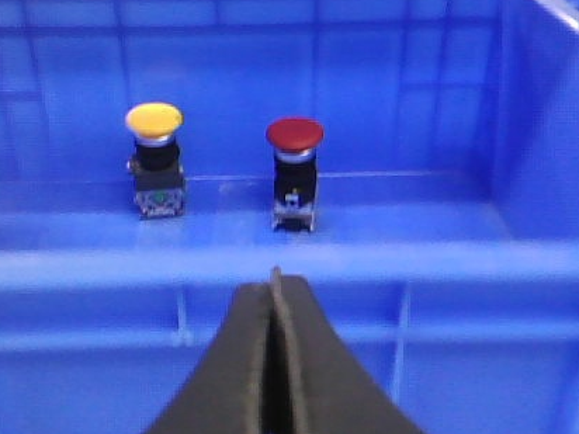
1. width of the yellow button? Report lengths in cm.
Around 3.7 cm, I'd say.
